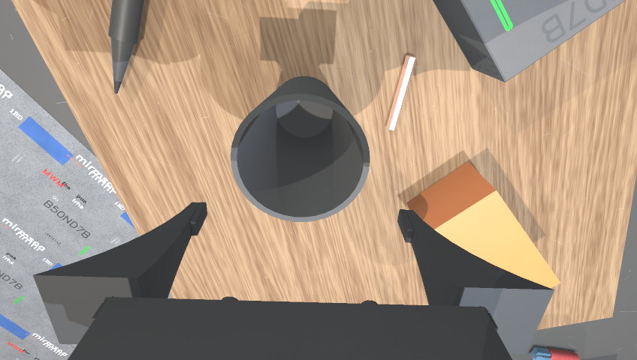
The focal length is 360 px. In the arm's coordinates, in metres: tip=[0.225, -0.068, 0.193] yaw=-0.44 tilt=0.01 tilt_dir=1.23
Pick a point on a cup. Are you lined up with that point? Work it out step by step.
Cup: at (300, 153)
Going straight down, the gripper lands at: (307, 119)
Gap right in the image ~ -0.004 m
Gap up in the image ~ -0.016 m
Image right, in the arm's axes = (cos(yaw), sin(yaw)) = (cos(-0.44), sin(-0.44)) = (0.905, -0.426)
Image up, in the arm's axes = (-sin(yaw), cos(yaw)) = (0.426, 0.905)
Move = gap right * image right + gap up * image up = -0.004 * (0.905, -0.426) + (-0.016) * (0.426, 0.905) = (-0.010, -0.013) m
New position = tip + move = (0.225, -0.068) + (-0.010, -0.013) = (0.215, -0.081) m
Distance to move = sqrt((-0.010)**2 + (-0.013)**2) = 0.016 m
Lined up (within 0.02 m)? 0.016 < 0.02, so yes
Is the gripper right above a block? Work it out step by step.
Block: at (481, 224)
Going straight down, the gripper lands at: (307, 119)
Gap right in the image ~ 0.123 m
Gap up in the image ~ -0.056 m
Image right, in the arm's axes = (cos(yaw), sin(yaw)) = (cos(-0.44), sin(-0.44)) = (0.905, -0.426)
Image up, in the arm's axes = (-sin(yaw), cos(yaw)) = (0.426, 0.905)
Move = gap right * image right + gap up * image up = 0.123 * (0.905, -0.426) + (-0.056) * (0.426, 0.905) = (0.087, -0.103) m
New position = tip + move = (0.225, -0.068) + (0.087, -0.103) = (0.312, -0.171) m
Distance to move = sqrt(0.087**2 + (-0.103)**2) = 0.135 m
Lined up (within 0.02 m)? 0.135 >= 0.02, so no
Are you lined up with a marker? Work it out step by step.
Marker: at (124, 34)
Going straight down, the gripper lands at: (307, 119)
Gap right in the image ~ -0.115 m
Gap up in the image ~ 0.052 m
Image right, in the arm's axes = (cos(yaw), sin(yaw)) = (cos(-0.44), sin(-0.44)) = (0.905, -0.426)
Image up, in the arm's axes = (-sin(yaw), cos(yaw)) = (0.426, 0.905)
Move = gap right * image right + gap up * image up = -0.115 * (0.905, -0.426) + 0.052 * (0.426, 0.905) = (-0.082, 0.096) m
New position = tip + move = (0.225, -0.068) + (-0.082, 0.096) = (0.143, 0.028) m
Distance to move = sqrt((-0.082)**2 + 0.096**2) = 0.126 m
Lined up (within 0.02 m)? 0.126 >= 0.02, so no
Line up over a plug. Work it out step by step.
Plug: at (552, 354)
Going straight down, the gripper lands at: (307, 119)
Gap right in the image ~ 0.256 m
Gap up in the image ~ -0.232 m
Image right, in the arm's axes = (cos(yaw), sin(yaw)) = (cos(-0.44), sin(-0.44)) = (0.905, -0.426)
Image up, in the arm's axes = (-sin(yaw), cos(yaw)) = (0.426, 0.905)
Move = gap right * image right + gap up * image up = 0.256 * (0.905, -0.426) + (-0.232) * (0.426, 0.905) = (0.133, -0.319) m
New position = tip + move = (0.225, -0.068) + (0.133, -0.319) = (0.358, -0.387) m
Distance to move = sqrt(0.133**2 + (-0.319)**2) = 0.346 m
Lined up before moving (within 0.02 m)? 0.346 >= 0.02, so no
